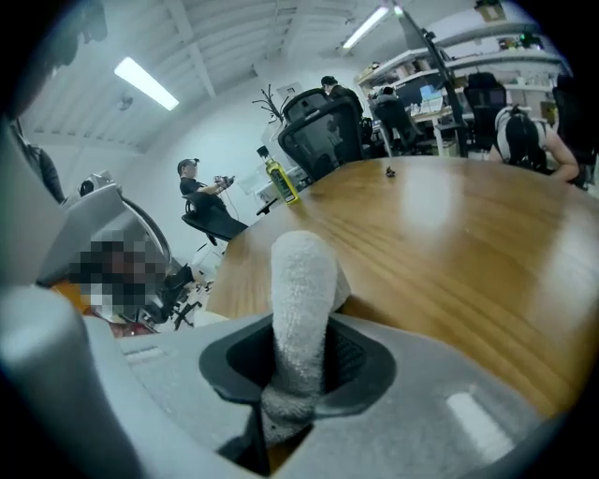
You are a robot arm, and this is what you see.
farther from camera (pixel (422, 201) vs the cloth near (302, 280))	pixel (422, 201)
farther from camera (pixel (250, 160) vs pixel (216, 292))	pixel (250, 160)
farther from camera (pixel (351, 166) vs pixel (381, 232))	pixel (351, 166)
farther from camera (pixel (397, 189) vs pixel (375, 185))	pixel (375, 185)
